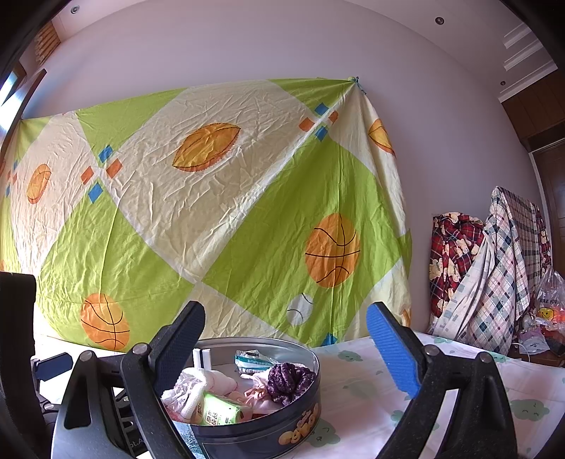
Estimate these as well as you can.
Please report the distance between the lens and the tin at pixel (261, 427).
0.141 m
does pixel (192, 203) sit further than 0.8 m away from the lens
Yes or no?
no
From the camera's viewpoint, is the scrunchie at pixel (288, 378) closer in than pixel (247, 143)? Yes or no?
yes
Is it pixel (408, 280) or the green packet at pixel (219, 410) that's closer to the camera?
the green packet at pixel (219, 410)
Please tell me the depth of pixel (366, 125) as seen from the camera.
0.534 m
Check whether pixel (446, 178) lies at a greater depth than pixel (274, 351). Yes or no?
yes
please estimate depth for pixel (172, 224)
0.391 m
Between pixel (172, 224) and the green packet at pixel (219, 410), how far is it?
0.345 m
